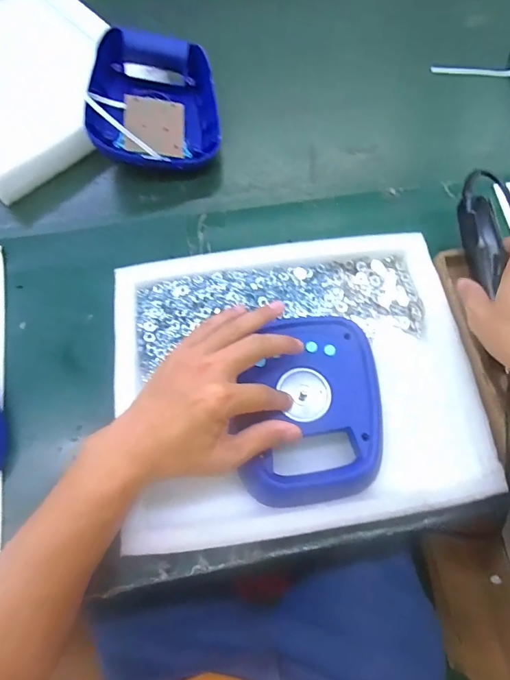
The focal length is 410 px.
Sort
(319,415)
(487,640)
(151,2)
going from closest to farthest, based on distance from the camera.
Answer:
(319,415)
(151,2)
(487,640)

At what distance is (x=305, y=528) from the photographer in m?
0.38

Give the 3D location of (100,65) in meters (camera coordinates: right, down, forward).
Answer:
(-0.198, -0.351, 0.527)

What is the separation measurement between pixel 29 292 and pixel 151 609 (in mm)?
416

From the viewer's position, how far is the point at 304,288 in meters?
0.47

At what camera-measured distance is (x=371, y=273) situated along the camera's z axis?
18.76 inches

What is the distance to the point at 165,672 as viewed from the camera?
0.49m

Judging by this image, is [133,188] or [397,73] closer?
[133,188]

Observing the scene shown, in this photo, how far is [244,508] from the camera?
15.64 inches

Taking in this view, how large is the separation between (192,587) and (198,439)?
12.74 inches

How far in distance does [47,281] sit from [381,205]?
0.43 m

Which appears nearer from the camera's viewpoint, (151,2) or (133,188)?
(133,188)

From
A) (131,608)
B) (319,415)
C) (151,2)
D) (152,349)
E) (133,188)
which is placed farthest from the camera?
(151,2)

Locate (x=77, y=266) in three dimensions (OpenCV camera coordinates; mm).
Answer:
(-221, -90, 512)

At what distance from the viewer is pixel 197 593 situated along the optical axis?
0.53 meters

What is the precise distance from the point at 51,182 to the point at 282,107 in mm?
349

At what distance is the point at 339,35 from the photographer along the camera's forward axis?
67.0cm

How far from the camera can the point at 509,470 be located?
15.47 inches

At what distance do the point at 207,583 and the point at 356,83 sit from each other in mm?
760

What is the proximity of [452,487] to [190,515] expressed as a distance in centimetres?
24.8

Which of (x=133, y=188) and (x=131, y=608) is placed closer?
(x=131, y=608)

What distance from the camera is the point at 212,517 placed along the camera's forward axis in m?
0.39

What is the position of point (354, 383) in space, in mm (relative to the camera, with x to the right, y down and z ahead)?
(97, 42, 400)
